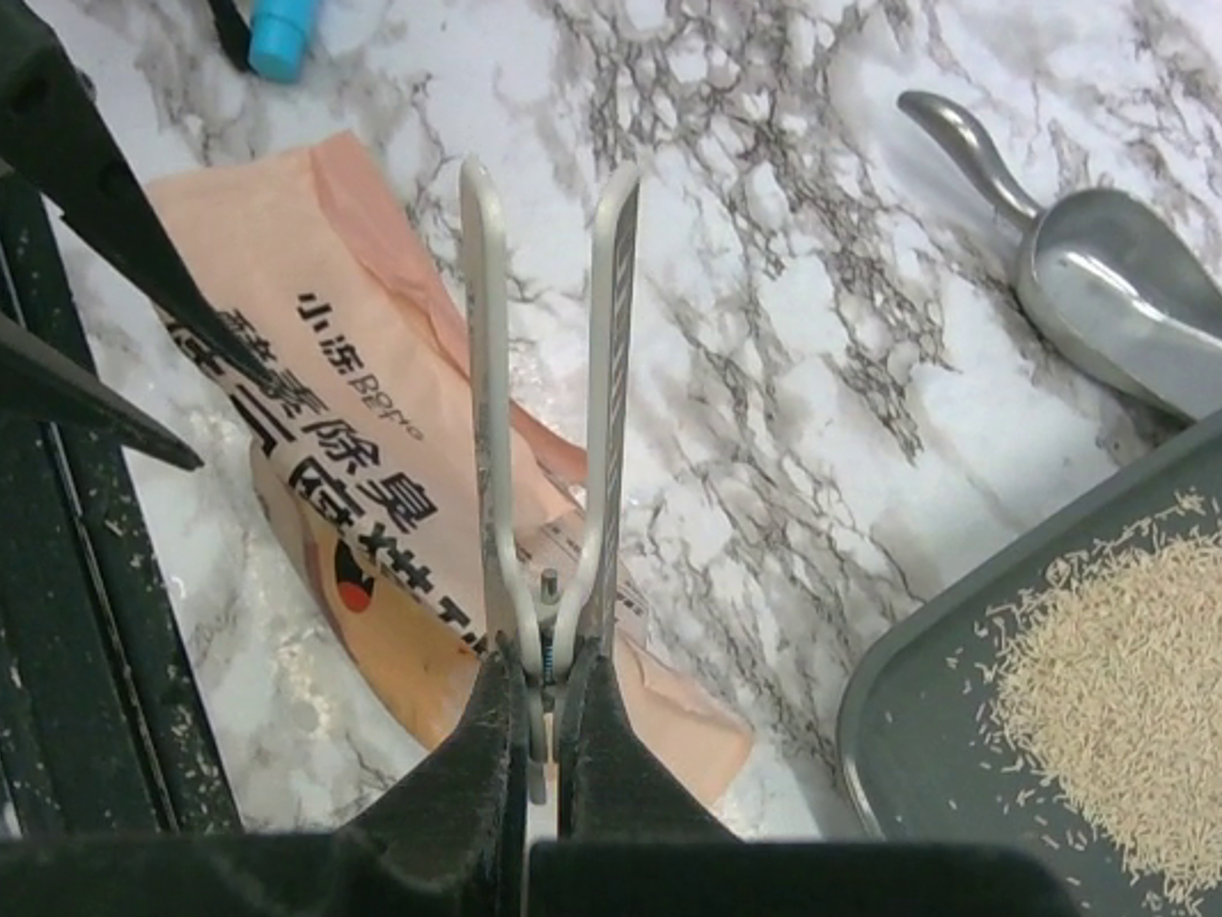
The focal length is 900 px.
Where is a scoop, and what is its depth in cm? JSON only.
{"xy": [1106, 276], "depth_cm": 47.5}
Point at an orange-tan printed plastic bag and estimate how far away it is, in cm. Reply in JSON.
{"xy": [301, 246], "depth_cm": 33.5}
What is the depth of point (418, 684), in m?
0.34
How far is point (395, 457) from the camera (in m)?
0.30
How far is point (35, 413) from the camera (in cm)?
20.6
